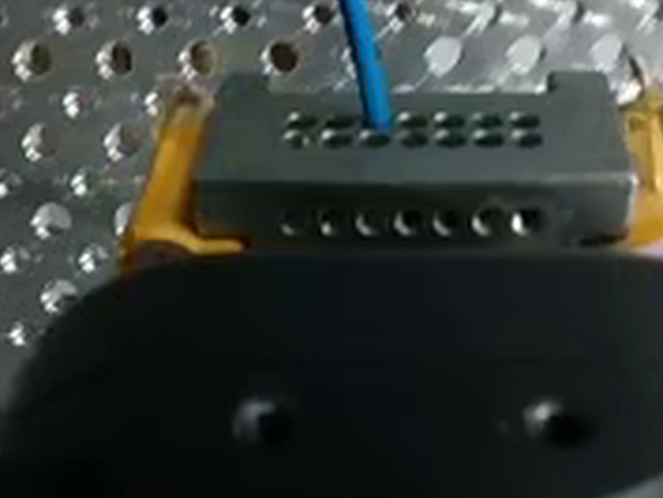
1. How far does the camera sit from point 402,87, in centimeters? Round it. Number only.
28
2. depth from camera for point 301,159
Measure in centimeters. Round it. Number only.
12
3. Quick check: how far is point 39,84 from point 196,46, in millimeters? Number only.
40
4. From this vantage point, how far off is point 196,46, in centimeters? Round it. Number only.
28
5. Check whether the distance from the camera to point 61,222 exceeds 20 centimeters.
yes
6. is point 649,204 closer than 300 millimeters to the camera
yes
